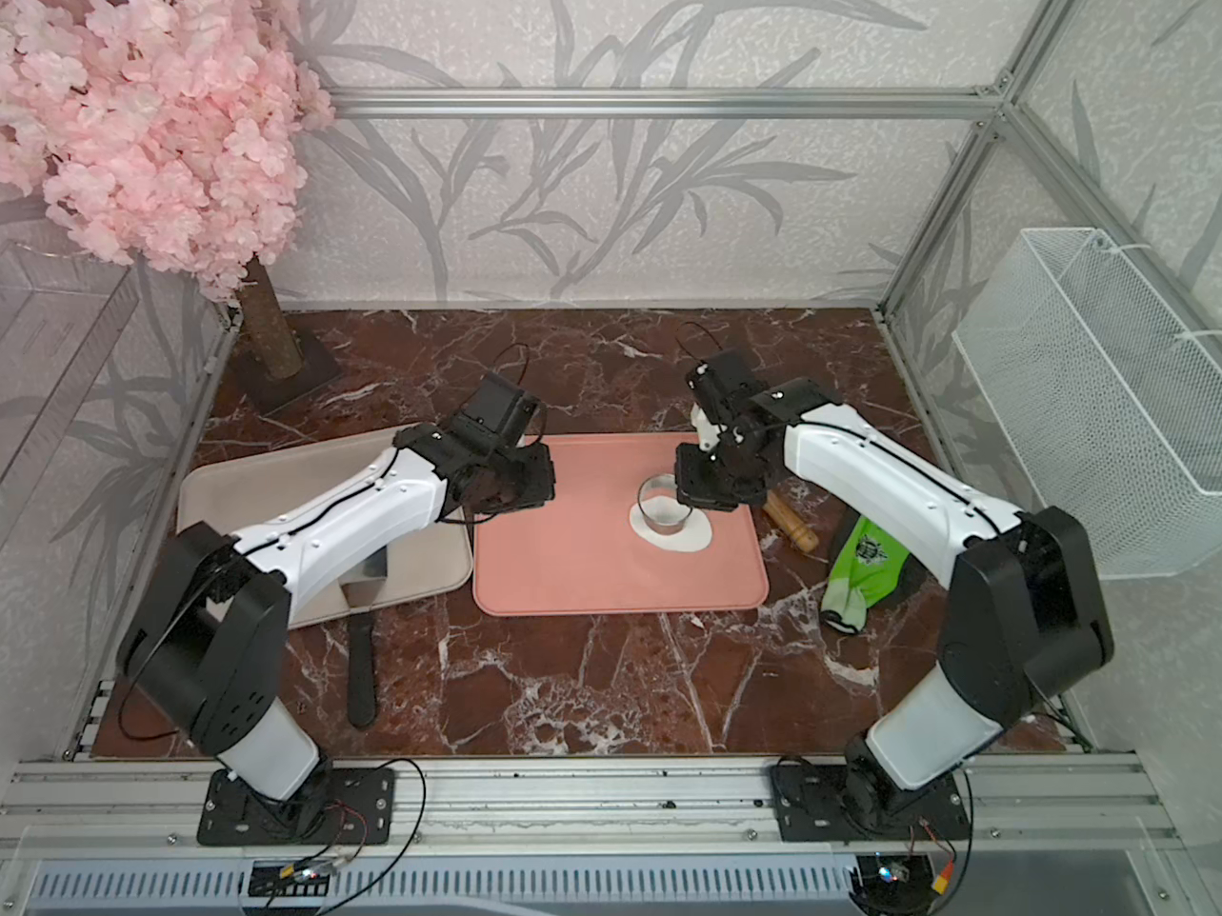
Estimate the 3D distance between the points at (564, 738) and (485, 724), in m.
0.092
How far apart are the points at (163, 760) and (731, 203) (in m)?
1.069
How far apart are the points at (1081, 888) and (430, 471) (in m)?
0.792
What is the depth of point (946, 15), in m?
0.896
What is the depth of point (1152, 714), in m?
0.761
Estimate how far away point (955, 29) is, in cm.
90.8
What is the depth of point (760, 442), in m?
0.642
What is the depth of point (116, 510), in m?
0.975
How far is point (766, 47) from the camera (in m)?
0.930
